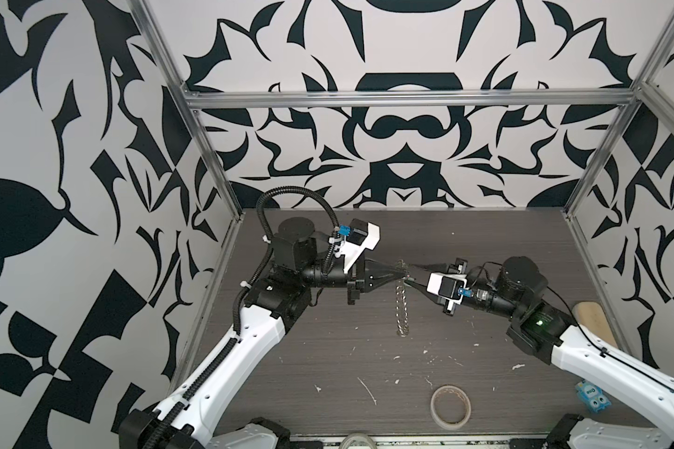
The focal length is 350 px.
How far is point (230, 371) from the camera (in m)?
0.45
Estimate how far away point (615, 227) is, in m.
1.04
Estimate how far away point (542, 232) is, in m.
1.20
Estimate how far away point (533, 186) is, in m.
1.20
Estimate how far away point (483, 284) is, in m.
0.60
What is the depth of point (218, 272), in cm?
113.1
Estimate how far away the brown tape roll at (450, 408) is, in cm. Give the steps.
True size ~ 10.0 cm
Opposite edges: (429, 408), (471, 408)
Apparent size = 471 - 429 = 42 px
Distance = focal length * true size / apparent size = 350 * 10.0 / 42 = 83.3 cm
